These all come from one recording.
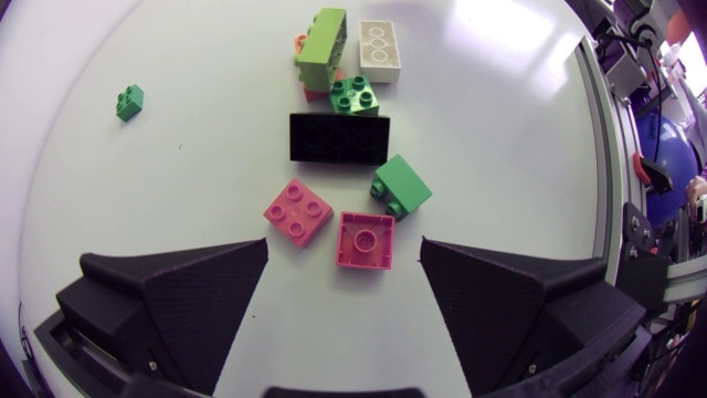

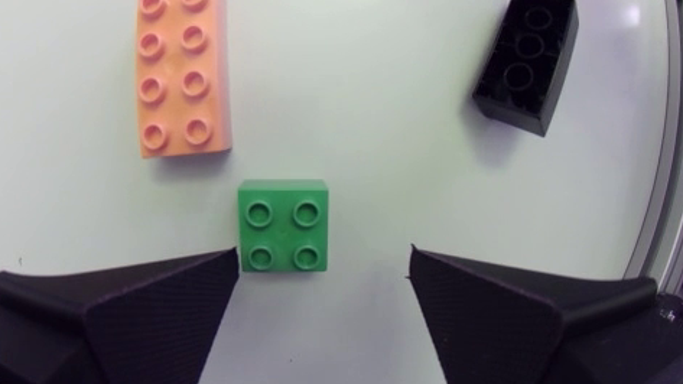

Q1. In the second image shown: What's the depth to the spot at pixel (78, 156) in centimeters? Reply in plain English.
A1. Roughly 11.1 cm.

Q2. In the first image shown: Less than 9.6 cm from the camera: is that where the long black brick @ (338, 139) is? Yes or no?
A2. no

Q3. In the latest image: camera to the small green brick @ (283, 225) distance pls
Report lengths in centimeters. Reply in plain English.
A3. Depth: 11.2 cm.

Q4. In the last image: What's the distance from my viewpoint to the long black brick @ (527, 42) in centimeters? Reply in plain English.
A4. 11.1 cm from the camera.

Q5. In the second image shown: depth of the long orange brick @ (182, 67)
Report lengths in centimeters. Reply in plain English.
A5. Looks like 9.5 cm.

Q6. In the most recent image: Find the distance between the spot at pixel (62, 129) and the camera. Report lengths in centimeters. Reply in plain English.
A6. I'd say 10.7 cm.

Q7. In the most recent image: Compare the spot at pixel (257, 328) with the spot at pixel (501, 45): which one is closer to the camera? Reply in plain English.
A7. I'd say the spot at pixel (501, 45).

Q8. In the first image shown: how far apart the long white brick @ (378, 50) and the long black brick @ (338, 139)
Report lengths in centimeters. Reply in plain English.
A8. Looks like 9.0 cm.

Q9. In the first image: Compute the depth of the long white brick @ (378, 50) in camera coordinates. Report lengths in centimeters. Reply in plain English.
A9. I'd say 18.5 cm.

